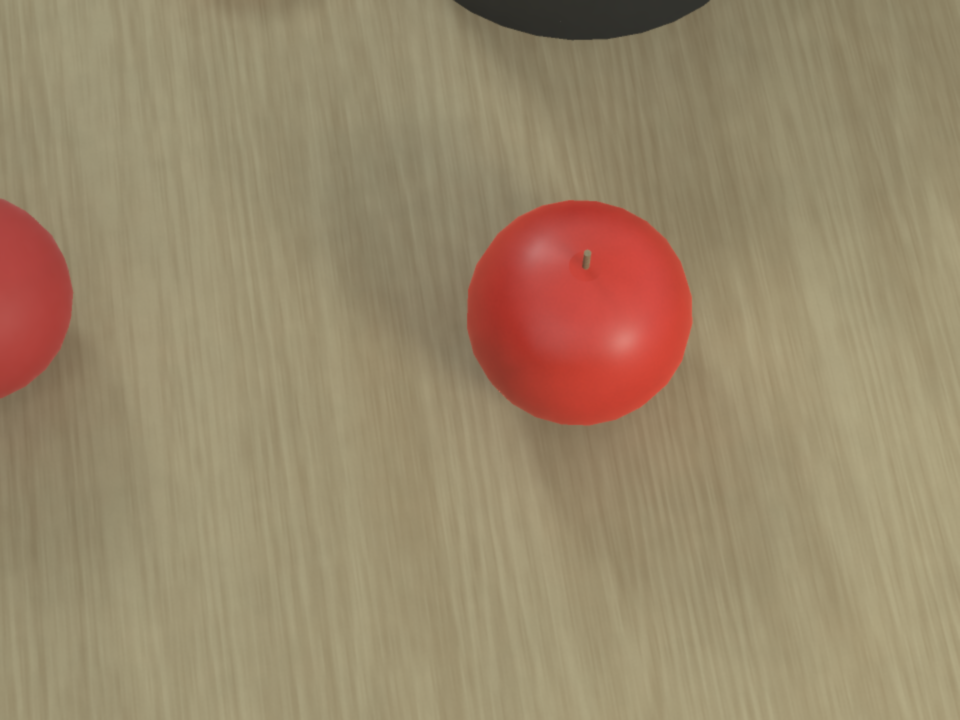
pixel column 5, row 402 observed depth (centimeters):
77.4
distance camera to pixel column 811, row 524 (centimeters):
76.0
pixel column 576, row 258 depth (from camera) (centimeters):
71.9
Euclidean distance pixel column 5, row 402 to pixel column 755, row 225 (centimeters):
29.2
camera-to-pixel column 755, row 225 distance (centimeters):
80.9
